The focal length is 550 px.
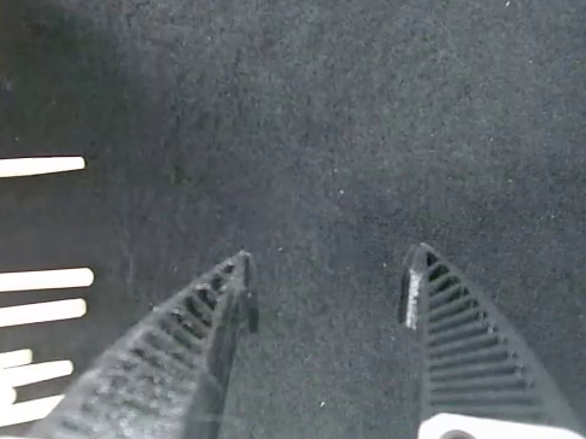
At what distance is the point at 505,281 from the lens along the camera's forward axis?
173 mm

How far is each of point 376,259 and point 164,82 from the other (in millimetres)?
91

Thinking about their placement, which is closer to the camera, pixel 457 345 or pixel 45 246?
pixel 457 345

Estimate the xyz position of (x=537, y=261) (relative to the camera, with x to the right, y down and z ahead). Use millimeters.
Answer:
(77, 13, 173)

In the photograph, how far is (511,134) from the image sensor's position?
17.6cm

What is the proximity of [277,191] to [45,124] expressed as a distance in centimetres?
8.0

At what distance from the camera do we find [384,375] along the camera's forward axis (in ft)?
0.564

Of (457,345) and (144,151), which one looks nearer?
(457,345)

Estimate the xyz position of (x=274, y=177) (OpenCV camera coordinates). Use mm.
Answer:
(-6, -14, 177)

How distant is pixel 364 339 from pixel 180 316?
0.081m

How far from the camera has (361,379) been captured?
0.564 feet

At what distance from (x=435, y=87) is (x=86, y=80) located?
0.380 ft

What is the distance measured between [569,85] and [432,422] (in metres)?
0.140

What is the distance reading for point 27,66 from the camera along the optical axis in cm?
18.2

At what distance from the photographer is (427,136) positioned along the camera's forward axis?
17.7 centimetres

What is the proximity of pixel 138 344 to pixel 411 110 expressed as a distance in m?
0.118

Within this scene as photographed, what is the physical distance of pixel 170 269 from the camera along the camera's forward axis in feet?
0.577

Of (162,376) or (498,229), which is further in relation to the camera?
(498,229)

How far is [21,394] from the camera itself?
0.174 metres

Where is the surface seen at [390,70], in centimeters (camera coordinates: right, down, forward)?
(3.2, -4.9, 17.9)

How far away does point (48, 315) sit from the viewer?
0.176 metres
